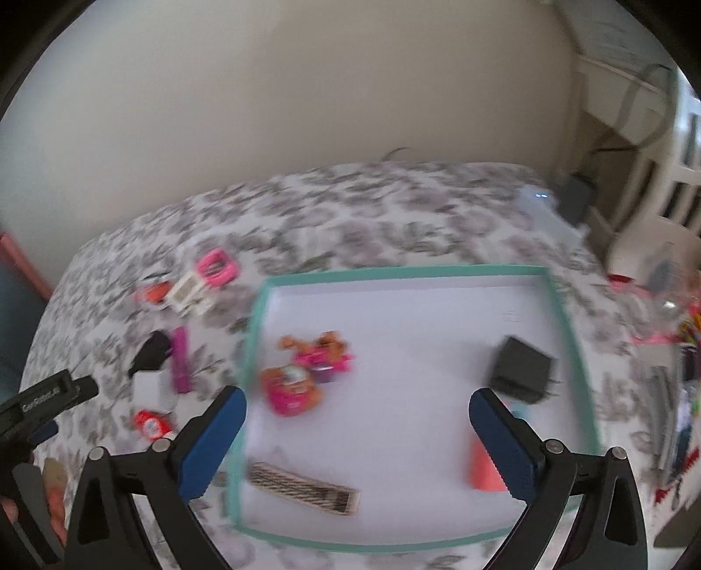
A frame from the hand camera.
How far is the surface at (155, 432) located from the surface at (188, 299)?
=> Estimated: 15.4 centimeters.
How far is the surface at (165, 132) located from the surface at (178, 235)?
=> Estimated: 24.0 centimeters.
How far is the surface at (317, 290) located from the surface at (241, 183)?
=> Estimated: 33.9 centimeters.
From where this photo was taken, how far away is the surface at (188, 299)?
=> I'd say 27.1 centimeters.
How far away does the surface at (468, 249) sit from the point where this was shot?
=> Approximately 29.1 centimeters.
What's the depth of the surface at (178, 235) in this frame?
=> About 39.0 centimeters.
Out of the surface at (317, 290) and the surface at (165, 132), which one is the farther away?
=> The surface at (165, 132) is more distant.
